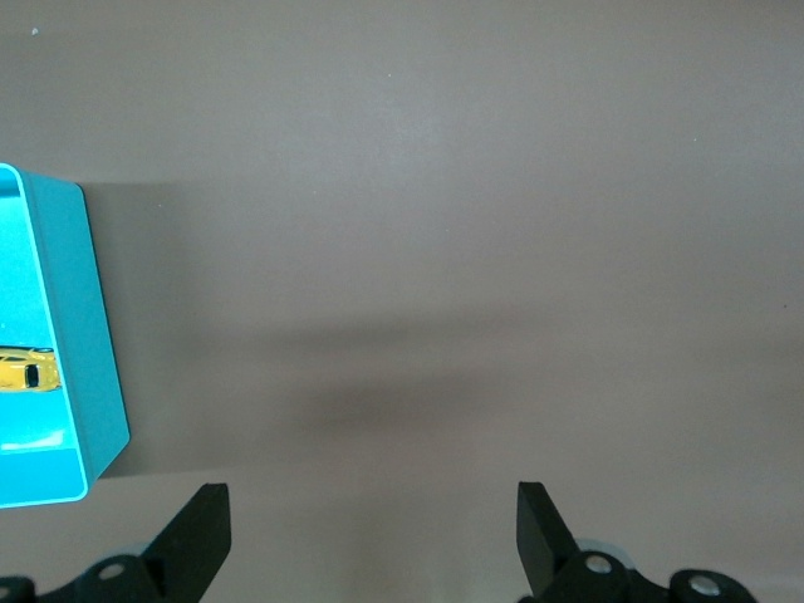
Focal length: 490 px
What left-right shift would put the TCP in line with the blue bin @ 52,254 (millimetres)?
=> 319mm to the left
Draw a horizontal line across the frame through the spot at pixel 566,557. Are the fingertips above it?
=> Yes
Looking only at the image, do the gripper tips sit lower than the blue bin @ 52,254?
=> Yes
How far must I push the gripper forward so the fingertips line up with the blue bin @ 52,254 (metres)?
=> Approx. 0.292m
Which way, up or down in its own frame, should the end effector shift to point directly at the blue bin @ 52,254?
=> Up
